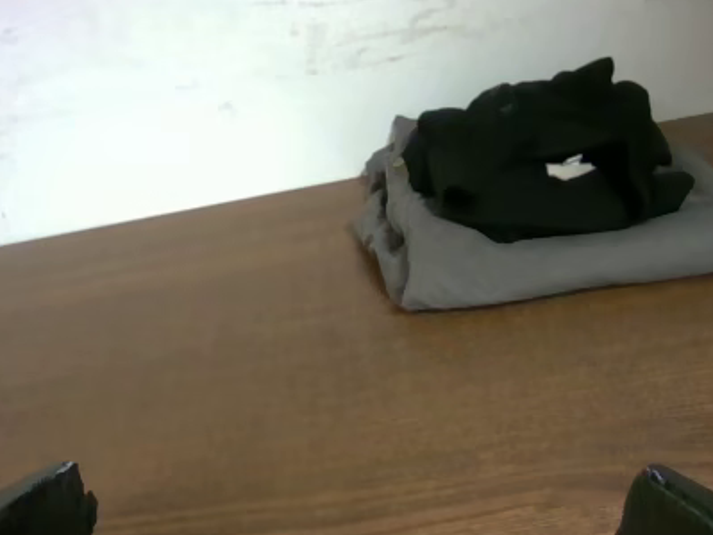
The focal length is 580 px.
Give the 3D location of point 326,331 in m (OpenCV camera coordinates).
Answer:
(-0.021, 0.045, 0.405)

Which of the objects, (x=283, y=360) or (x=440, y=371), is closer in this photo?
(x=440, y=371)

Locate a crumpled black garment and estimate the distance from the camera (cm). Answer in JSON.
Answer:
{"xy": [540, 140], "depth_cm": 44.4}

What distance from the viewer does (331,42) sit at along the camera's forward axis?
547 mm

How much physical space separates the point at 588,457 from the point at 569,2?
0.436 m

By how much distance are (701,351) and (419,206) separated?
0.205 metres

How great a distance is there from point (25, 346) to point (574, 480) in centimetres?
40.9

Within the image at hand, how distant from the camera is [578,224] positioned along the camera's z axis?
39.1cm

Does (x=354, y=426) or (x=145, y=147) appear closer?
(x=354, y=426)

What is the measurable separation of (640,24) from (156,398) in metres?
0.548

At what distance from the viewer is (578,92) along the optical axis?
490mm

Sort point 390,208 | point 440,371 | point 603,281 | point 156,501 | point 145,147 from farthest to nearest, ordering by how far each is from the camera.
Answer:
point 145,147 > point 390,208 > point 603,281 > point 440,371 > point 156,501

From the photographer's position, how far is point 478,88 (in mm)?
582

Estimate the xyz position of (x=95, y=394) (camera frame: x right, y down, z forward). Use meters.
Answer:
(-0.177, 0.086, 0.390)

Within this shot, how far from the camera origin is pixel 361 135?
59.7cm

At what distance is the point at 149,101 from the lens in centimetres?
56.2

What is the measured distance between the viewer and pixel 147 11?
0.520 meters

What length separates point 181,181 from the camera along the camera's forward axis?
608 mm

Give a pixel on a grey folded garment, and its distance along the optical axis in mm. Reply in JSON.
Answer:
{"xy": [574, 254], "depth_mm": 383}
